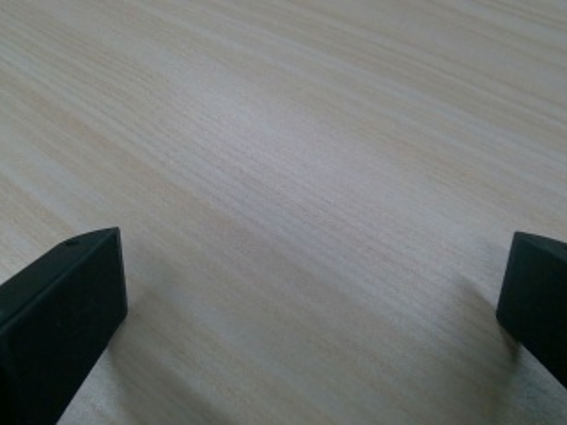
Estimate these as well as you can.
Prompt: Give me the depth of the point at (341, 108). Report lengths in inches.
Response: Its depth is about 5.0 in.

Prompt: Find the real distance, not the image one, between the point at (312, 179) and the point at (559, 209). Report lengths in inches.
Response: Looks like 2.8 in.

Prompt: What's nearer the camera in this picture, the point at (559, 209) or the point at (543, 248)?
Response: The point at (543, 248) is in front.

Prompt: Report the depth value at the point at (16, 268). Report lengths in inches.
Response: Roughly 3.9 in from the viewpoint.

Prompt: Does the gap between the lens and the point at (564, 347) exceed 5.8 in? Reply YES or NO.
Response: NO.

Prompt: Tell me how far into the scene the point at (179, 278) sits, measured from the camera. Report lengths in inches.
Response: Around 3.9 in.

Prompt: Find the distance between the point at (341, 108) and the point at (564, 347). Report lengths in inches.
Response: Around 3.4 in.

